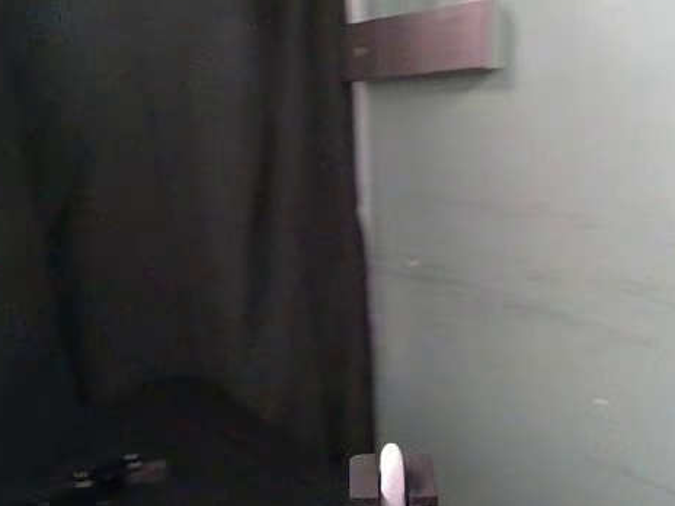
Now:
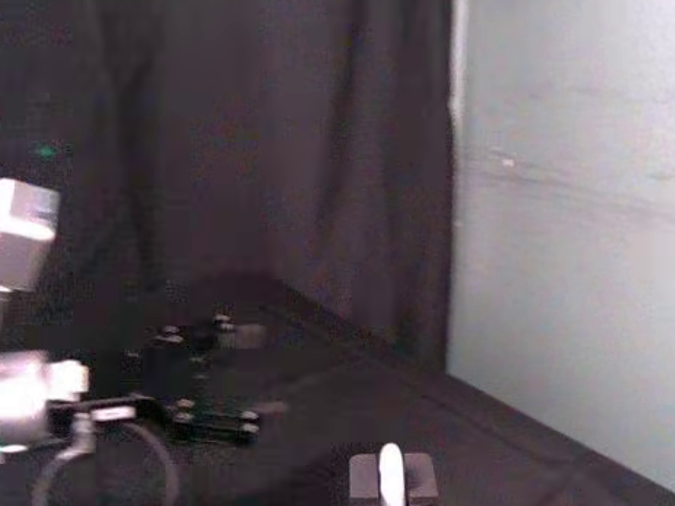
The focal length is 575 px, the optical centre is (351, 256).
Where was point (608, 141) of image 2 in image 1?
[493, 247]
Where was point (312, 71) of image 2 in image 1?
[229, 191]
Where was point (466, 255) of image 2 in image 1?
[385, 345]
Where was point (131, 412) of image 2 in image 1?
out of view
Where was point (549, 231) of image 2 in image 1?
[453, 324]
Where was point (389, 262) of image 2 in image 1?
[314, 356]
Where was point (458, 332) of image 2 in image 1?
[385, 416]
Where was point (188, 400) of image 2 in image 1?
out of view
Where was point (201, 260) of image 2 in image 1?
[133, 369]
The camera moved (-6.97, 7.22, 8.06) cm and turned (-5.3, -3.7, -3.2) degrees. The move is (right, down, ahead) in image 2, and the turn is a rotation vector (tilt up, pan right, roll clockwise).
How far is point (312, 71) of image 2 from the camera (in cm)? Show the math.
Match in image 1: (229, 191)
Lens distortion: small
Without the rotation = (229, 191) rotated by (5.3, 3.7, 3.2) degrees = (271, 132)
Shift in y = 132 - 71 = 61 px
Pixels from centre = 132 - 256 = -124 px
Depth = (focal length * move down - pixels from centre * move ahead) / shift = (575 * 7.22 - (-124) * 8.06) / 61 = (4151.5 - (-999.44)) / 61 = 5150.94 / 61 = 84.4 cm
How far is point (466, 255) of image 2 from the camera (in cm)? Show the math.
Match in image 1: (385, 345)
Lens distortion: small
Without the rotation = (385, 345) rotated by (5.3, 3.7, 3.2) degrees = (418, 294)
Shift in x = 418 - 466 = -48 px
Pixels from centre = 418 - 351 = 67 px
Depth = (focal length * move right - pixels from centre * move ahead) / shift = (575 * (-6.97) - 67 * 8.06) / (-48) = (-4007.75 - 540.02) / (-48) = -4547.77 / (-48) = 94.7 cm
